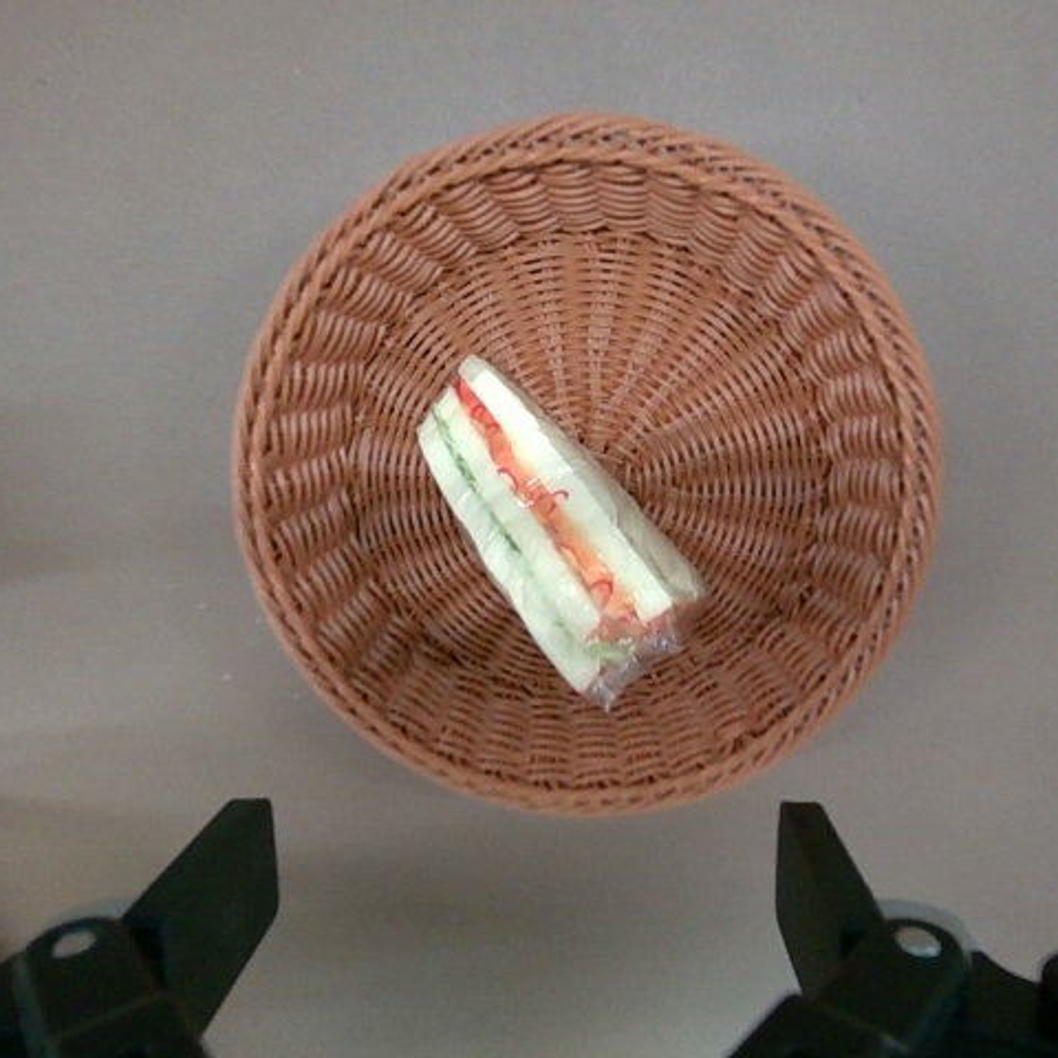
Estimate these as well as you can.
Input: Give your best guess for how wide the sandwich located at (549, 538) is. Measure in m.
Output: 0.059m
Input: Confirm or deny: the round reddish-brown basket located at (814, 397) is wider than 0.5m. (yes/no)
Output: no
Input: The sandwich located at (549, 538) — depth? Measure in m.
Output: 0.313m
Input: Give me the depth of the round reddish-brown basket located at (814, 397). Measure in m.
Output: 0.386m
